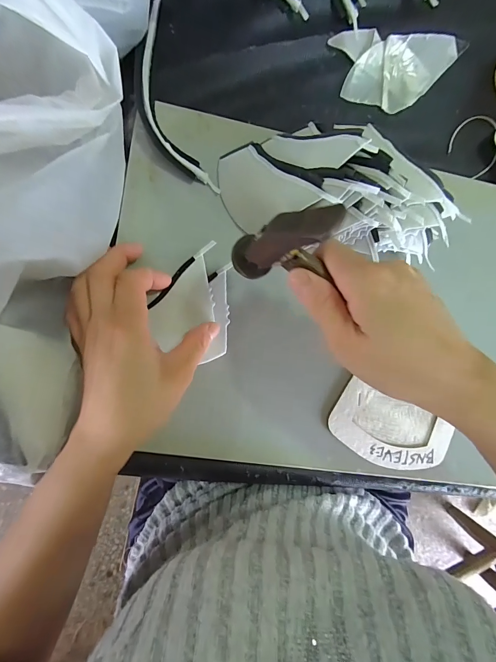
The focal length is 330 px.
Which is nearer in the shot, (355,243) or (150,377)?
(150,377)

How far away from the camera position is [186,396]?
266 mm

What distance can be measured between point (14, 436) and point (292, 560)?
189 millimetres

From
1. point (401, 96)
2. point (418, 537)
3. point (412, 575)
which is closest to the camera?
point (412, 575)

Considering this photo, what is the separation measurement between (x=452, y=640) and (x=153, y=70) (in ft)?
1.39

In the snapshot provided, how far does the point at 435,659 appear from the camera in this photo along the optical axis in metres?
0.15

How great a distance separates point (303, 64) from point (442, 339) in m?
0.29

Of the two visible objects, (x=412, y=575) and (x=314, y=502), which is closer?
(x=412, y=575)

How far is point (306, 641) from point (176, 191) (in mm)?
301

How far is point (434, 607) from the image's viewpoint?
16.7 centimetres

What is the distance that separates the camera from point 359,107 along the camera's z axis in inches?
12.29

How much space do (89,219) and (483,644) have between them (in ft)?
1.00

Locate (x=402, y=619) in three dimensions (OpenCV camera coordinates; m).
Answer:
(0.077, 0.143, 0.162)

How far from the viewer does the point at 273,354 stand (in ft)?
0.95

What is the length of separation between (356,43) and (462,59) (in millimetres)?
112

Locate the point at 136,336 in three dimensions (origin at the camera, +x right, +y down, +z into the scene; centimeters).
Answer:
(-7.3, 0.3, 21.5)

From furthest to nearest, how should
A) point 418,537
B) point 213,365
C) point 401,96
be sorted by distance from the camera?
1. point 418,537
2. point 401,96
3. point 213,365

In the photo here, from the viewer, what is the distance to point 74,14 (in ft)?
0.47

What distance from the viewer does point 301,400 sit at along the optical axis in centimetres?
29.2

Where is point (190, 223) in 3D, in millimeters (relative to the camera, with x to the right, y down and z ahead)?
(-48, -90, 273)

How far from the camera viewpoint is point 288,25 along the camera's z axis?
0.989ft

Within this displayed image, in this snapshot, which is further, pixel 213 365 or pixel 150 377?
pixel 213 365

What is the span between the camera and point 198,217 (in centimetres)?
27.4
